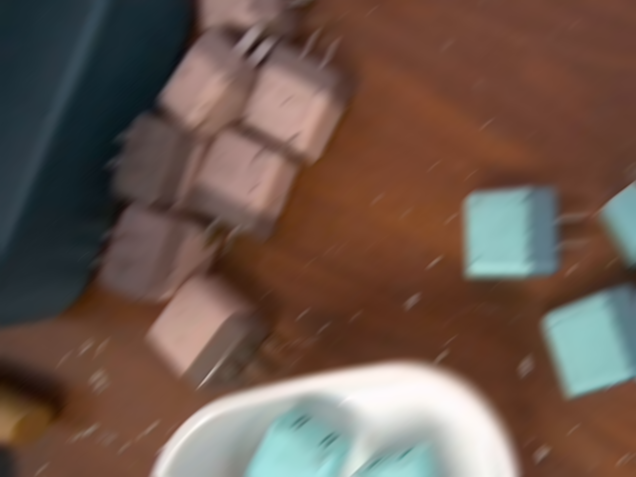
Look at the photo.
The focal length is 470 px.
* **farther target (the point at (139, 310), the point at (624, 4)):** the point at (139, 310)
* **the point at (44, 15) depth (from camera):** 36.9 cm
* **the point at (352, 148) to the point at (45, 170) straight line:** 14.8 cm
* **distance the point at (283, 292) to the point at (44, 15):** 23.6 cm
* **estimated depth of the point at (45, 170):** 26.8 cm
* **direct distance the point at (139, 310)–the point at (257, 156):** 12.2 cm
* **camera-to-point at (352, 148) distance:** 27.7 cm
